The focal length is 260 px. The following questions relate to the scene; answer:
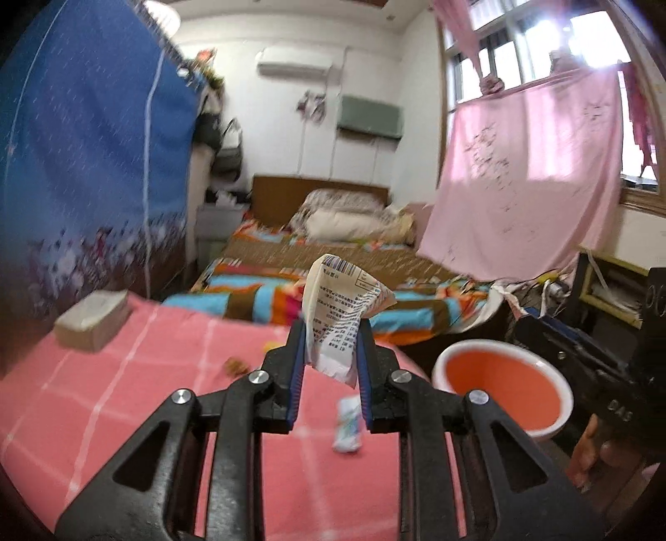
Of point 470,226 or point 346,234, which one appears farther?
point 346,234

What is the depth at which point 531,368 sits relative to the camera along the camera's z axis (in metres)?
0.36

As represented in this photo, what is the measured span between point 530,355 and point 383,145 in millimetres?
2627

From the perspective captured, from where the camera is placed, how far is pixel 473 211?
139.8 cm

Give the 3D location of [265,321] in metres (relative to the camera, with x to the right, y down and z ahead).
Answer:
(-0.151, 0.136, 0.600)

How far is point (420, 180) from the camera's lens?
210.0 centimetres

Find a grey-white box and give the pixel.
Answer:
(92, 321)

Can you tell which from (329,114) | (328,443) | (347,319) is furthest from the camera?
(329,114)

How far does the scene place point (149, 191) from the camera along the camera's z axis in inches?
39.01

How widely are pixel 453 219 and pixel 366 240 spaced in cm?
73.4

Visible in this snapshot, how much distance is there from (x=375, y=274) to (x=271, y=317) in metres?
0.72

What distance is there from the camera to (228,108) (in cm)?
215.6

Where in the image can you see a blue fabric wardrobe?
(92, 158)

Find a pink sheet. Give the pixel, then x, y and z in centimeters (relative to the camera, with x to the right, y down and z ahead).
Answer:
(525, 175), at (103.5, -47.4, 98.8)

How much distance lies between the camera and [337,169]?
2530 millimetres

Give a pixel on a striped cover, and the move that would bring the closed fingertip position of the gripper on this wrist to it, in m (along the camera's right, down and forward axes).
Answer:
(258, 296), offset (-0.174, 0.042, 0.495)

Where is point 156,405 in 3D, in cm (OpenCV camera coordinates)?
(-17.0, 13.8, 18.3)

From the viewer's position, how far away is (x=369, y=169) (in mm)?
2575

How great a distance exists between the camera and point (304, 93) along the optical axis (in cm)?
224.9

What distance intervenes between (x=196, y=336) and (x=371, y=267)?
111.0 centimetres

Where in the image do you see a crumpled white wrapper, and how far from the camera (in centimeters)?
(337, 308), 11.8 centimeters

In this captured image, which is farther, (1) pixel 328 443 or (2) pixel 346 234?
(2) pixel 346 234

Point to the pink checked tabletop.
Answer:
(104,395)
